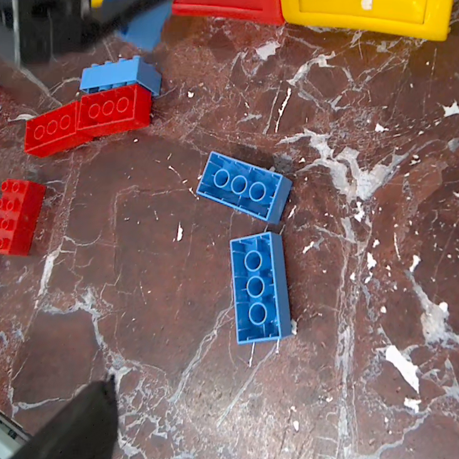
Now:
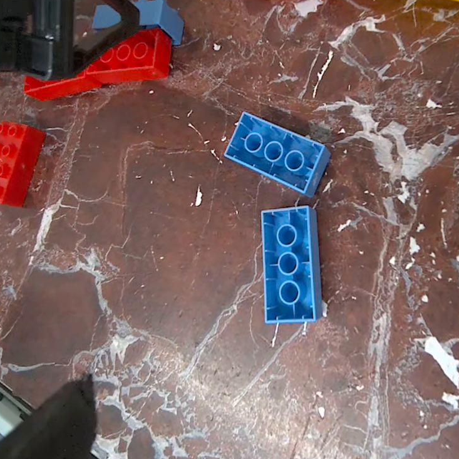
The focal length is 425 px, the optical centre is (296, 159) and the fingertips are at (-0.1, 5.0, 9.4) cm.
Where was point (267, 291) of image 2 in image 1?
[237, 314]
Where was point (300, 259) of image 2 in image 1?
[266, 282]
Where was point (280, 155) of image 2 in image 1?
[245, 188]
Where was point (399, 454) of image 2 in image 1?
out of view
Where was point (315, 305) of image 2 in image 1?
[282, 323]
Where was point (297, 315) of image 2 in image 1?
[265, 334]
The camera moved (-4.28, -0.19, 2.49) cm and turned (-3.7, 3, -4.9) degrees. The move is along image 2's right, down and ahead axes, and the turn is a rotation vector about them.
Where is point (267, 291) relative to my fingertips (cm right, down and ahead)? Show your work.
Same point in image 1: (237, 314)
Lens distortion: small
Without the rotation = (237, 314) rotated by (3.7, -3, 4.9) degrees = (204, 278)
Parallax in x = 204 - 267 = -63 px
Pixels from centre = 204 - 296 = -92 px
Depth = (focal length * move right - pixels from centre * move ahead) / parallax = (425 * (-4.28) - (-92) * 2.49) / (-63) = (-1819 - (-229.08)) / (-63) = -1589.92 / (-63) = 25.2 cm
Right of the camera ~ -1.7 cm
Down from the camera ~ 7.3 cm
From the fingertips = (right, down, depth) - fingertips = (-1.7, 7.3, 25.2) - (-0.1, 5.0, 9.4) = (-1.6, 2.3, 15.8) cm
Is that point where the fingertips would close? no
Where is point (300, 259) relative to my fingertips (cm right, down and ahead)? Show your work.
Same point in image 1: (266, 282)
Lens distortion: small
Without the rotation = (266, 282) rotated by (3.7, -3, 4.9) degrees = (235, 249)
Parallax in x = 235 - 300 = -65 px
Pixels from centre = 235 - 296 = -61 px
Depth = (focal length * move right - pixels from centre * move ahead) / parallax = (425 * (-4.28) - (-61) * 2.49) / (-65) = (-1819 - (-151.89)) / (-65) = -1667.11 / (-65) = 25.6 cm
Right of the camera ~ 0.2 cm
Down from the camera ~ 5.6 cm
From the fingertips = (right, down, depth) - fingertips = (0.2, 5.6, 25.6) - (-0.1, 5.0, 9.4) = (0.3, 0.6, 16.2) cm
Is that point where the fingertips would close? no
